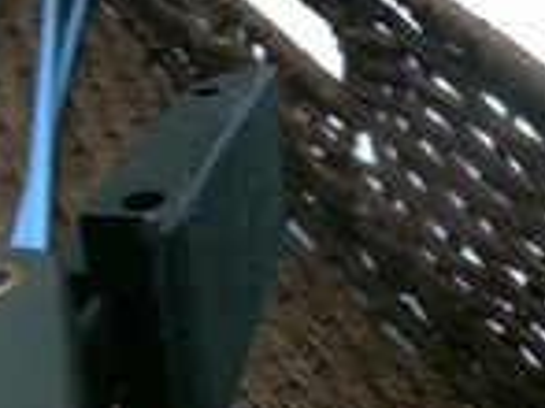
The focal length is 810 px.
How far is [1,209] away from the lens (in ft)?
0.97

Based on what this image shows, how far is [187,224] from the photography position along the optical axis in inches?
3.28

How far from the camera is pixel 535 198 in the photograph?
18.0 centimetres

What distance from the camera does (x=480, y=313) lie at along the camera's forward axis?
21.4 cm

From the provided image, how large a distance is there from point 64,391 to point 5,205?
0.24m

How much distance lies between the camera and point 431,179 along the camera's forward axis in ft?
0.69

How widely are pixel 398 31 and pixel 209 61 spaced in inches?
4.33

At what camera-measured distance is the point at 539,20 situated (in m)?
0.37

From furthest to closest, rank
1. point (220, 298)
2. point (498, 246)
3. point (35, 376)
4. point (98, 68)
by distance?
point (98, 68) → point (498, 246) → point (220, 298) → point (35, 376)

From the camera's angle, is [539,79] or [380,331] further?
[380,331]

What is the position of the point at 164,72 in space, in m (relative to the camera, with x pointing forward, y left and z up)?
(0.342, 0.041, 0.053)

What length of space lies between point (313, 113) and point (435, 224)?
58mm

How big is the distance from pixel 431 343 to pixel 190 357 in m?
0.17

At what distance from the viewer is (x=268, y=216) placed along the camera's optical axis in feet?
0.36

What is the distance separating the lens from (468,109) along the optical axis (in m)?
0.19

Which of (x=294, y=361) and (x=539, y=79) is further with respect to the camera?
(x=294, y=361)

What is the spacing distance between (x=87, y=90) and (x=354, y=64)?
0.469ft

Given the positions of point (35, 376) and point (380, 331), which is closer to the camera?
point (35, 376)

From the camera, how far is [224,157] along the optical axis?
94 mm

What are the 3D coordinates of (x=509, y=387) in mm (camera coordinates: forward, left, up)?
(220, -66, -52)

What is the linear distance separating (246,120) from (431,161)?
11.7cm

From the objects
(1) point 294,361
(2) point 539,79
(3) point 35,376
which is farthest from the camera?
(1) point 294,361

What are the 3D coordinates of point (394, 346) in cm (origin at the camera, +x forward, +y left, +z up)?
(25.3, -3.9, -4.5)
